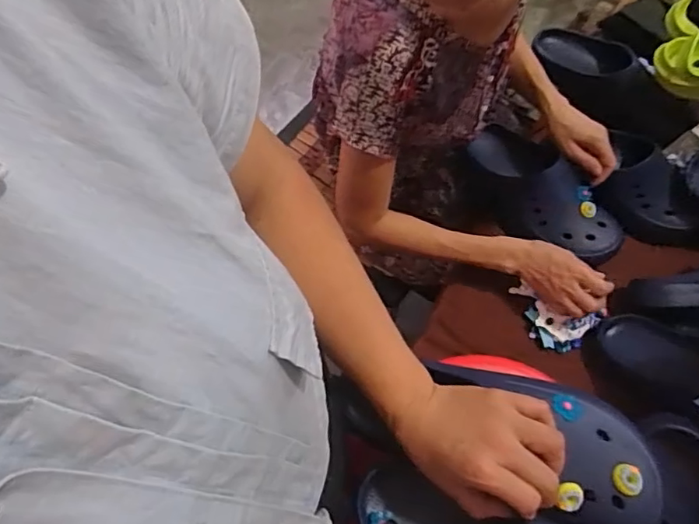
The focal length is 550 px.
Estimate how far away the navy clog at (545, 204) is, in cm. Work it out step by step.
Edge pixels: (470, 142), (610, 259)
Real span ≈ 27.4 cm
Apparent span = sqrt((610 - 470)^2 + (259 - 142)^2) = 182 px
Depth = focal length * real span / apparent span = 550 * 27.4 / 182 = 82.8 cm
